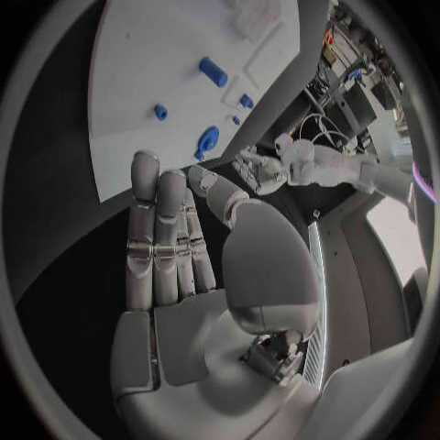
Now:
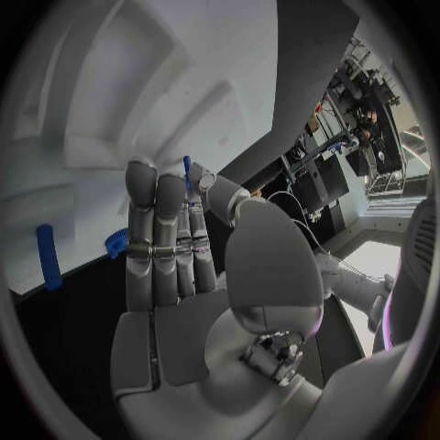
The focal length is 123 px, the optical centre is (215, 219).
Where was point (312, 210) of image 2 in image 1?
[346, 140]
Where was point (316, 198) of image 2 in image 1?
[347, 126]
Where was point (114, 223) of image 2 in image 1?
[215, 111]
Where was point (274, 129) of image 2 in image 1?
[301, 53]
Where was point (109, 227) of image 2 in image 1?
[210, 116]
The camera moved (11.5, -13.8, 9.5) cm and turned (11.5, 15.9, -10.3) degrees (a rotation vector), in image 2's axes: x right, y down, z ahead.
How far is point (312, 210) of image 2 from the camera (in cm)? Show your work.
In image 1: (346, 140)
Lens distortion: too large to triangulate
Estimated depth ≈ 96.8 cm
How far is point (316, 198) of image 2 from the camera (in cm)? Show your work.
In image 1: (347, 126)
Lens distortion: too large to triangulate
Estimated depth ≈ 88.9 cm
